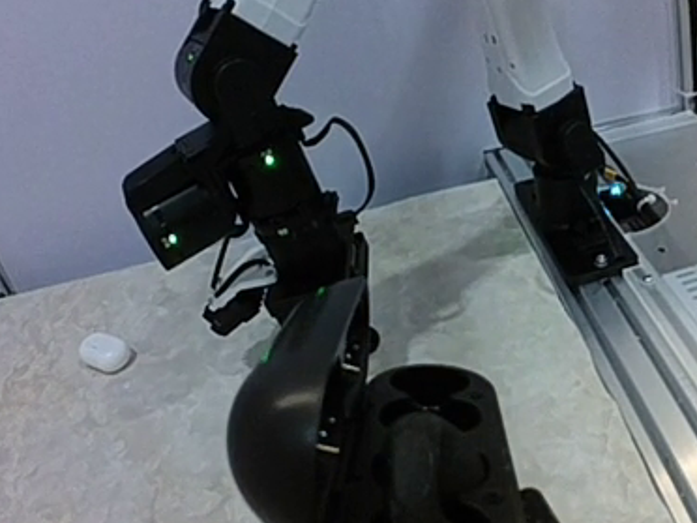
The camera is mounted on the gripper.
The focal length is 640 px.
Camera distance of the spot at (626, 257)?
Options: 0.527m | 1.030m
0.527m
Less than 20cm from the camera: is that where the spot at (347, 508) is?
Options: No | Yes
Yes
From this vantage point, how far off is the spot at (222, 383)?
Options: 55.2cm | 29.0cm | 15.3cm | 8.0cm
55.2cm
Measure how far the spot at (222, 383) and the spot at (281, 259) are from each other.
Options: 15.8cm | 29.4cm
15.8cm
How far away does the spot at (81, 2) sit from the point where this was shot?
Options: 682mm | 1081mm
682mm
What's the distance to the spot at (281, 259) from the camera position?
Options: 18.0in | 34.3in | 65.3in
18.0in
